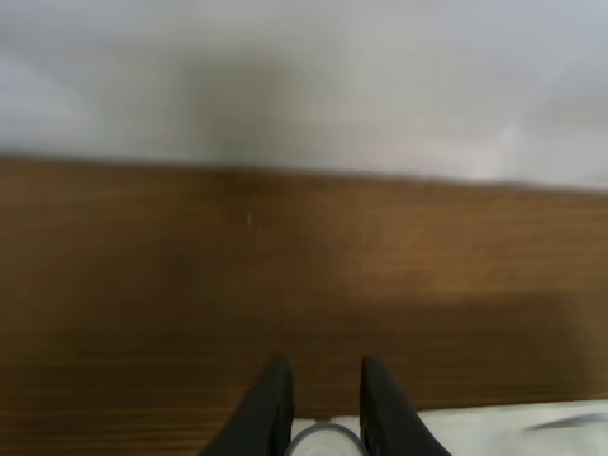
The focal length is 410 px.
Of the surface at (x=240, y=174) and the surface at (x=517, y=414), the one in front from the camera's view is the surface at (x=517, y=414).
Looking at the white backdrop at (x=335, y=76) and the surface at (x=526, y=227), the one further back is the surface at (x=526, y=227).
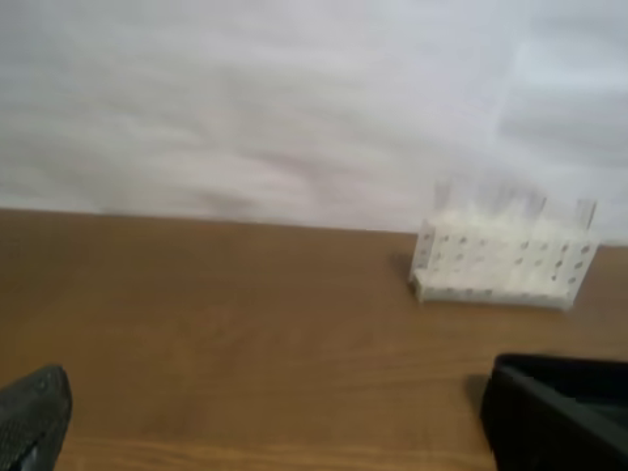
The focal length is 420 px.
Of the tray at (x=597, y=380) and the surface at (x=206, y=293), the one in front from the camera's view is the tray at (x=597, y=380).
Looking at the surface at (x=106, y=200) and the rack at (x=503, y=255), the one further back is the surface at (x=106, y=200).
